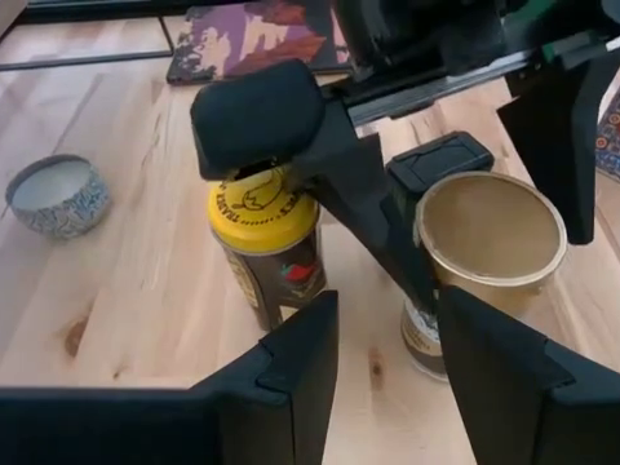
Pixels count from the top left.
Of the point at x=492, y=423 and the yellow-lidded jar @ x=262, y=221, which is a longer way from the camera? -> The yellow-lidded jar @ x=262, y=221.
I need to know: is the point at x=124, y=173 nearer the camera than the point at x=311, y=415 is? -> No.
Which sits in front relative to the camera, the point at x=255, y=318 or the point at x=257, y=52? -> The point at x=255, y=318.
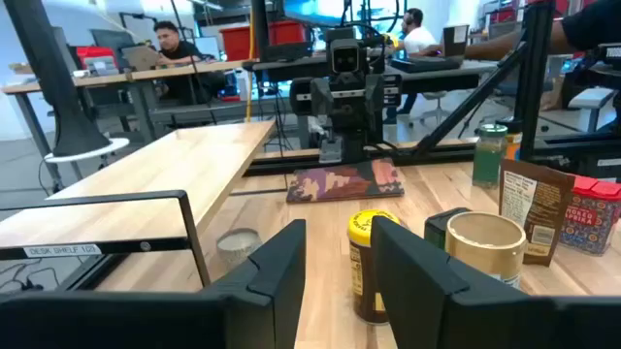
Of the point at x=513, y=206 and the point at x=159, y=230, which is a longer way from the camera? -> The point at x=513, y=206.
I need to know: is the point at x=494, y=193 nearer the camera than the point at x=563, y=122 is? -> Yes.
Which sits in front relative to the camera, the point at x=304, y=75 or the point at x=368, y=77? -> The point at x=368, y=77.
